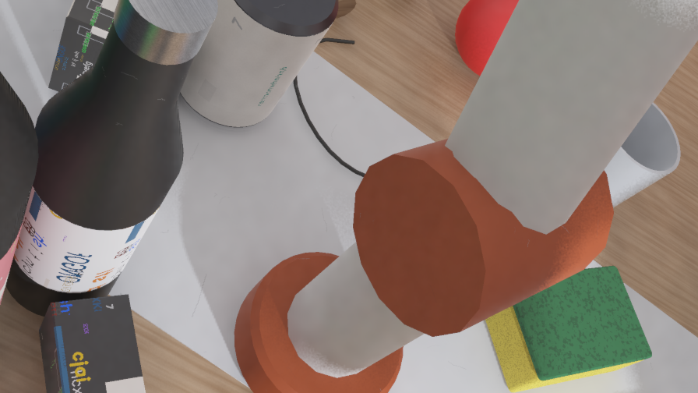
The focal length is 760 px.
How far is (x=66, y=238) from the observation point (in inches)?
12.88

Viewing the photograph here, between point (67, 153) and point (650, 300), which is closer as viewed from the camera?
point (67, 153)

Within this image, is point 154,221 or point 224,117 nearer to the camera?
point 154,221

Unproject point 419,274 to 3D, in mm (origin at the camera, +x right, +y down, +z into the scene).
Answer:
(28, 31, 304)

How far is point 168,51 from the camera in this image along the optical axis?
0.244 m

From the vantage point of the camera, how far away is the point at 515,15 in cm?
26.1

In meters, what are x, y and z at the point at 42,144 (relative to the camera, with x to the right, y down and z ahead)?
(-0.119, -0.020, 0.295)

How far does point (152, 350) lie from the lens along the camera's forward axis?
42.5 centimetres

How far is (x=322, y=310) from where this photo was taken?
39.2 centimetres

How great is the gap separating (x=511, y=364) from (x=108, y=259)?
290 mm

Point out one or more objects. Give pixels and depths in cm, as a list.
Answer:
- bottle [107, 154]: 28.5 cm
- sponge [569, 331]: 52.1 cm

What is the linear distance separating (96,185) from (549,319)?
13.23 inches

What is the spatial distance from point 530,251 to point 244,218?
24.2 centimetres

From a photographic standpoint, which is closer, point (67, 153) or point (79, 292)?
point (67, 153)

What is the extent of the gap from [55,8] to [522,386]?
1.303 ft

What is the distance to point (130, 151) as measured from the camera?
0.936ft

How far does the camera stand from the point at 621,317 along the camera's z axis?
550 mm

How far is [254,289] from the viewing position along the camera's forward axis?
0.446 m
